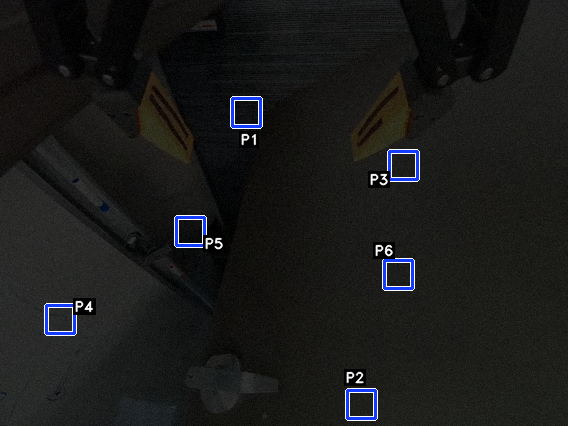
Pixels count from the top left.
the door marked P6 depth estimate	31.3cm.
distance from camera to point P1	103.3cm.
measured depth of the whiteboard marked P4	51.1cm.
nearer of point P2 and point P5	Point P2.
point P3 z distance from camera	41.8cm.
